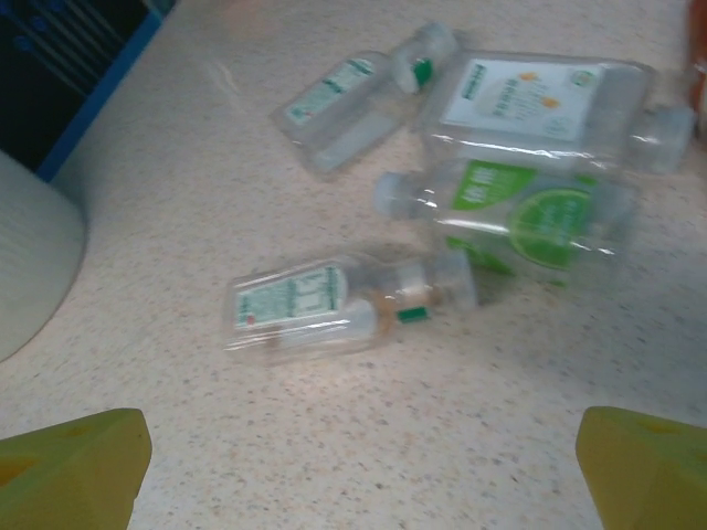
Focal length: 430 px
Placing a thin print of this photo face down on a lightbox and looking down through the paper, which side would the white label at (509,96) appear on: right or left?
left
Would a small move of the gripper to the camera's right take it farther from the white label at (509,96)?
no
